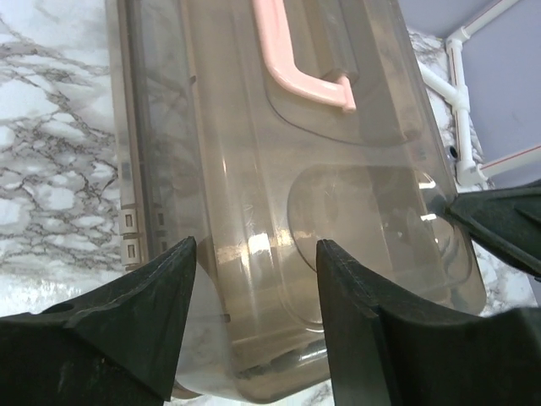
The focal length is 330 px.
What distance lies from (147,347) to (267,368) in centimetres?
5.6

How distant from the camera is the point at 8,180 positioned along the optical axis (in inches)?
10.95

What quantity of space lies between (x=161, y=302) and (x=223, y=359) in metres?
0.041

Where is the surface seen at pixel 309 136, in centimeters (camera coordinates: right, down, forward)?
(1.9, -3.7, 17.3)

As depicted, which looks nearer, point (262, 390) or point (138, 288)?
point (138, 288)

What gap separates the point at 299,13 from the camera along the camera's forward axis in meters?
0.199

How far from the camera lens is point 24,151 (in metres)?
0.290

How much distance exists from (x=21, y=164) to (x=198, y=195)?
0.239 meters

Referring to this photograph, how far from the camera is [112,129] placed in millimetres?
335

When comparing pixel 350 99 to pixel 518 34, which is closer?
pixel 350 99

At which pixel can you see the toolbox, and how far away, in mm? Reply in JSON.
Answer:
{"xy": [278, 170], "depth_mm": 157}

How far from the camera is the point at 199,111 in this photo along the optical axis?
146 mm

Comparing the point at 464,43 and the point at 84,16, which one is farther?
the point at 464,43

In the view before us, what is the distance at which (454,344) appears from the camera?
0.044 m

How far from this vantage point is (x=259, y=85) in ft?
0.543

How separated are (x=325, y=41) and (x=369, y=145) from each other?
2.64 inches

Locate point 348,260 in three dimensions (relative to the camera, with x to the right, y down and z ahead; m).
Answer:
(0.026, 0.018, 0.113)

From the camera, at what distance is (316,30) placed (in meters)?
0.198
